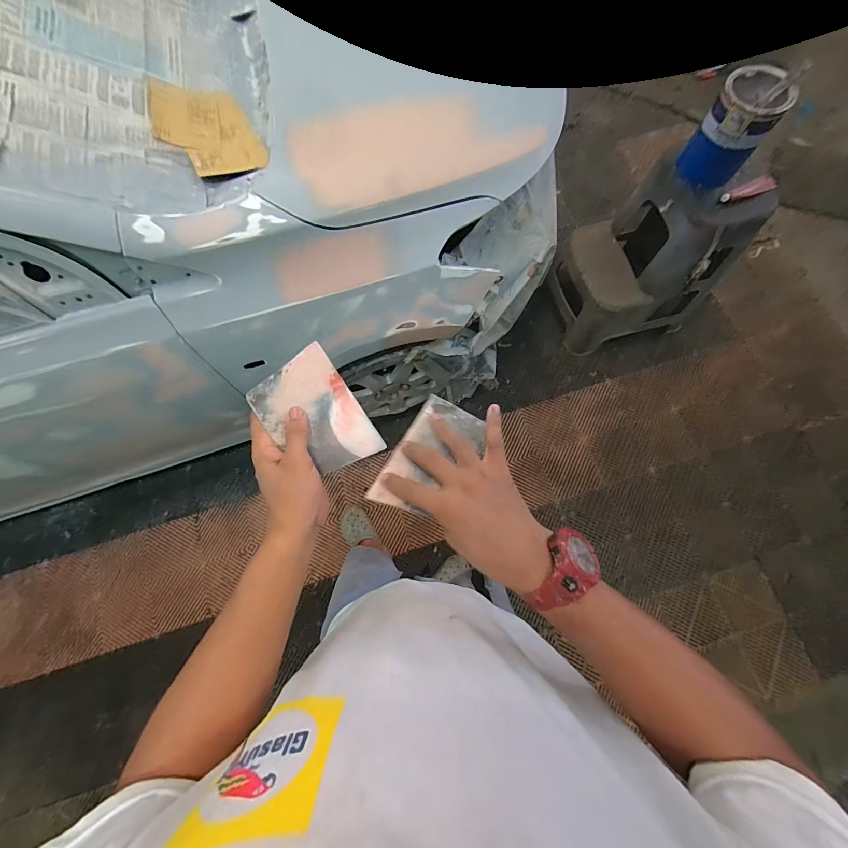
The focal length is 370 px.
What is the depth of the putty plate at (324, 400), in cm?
41.2
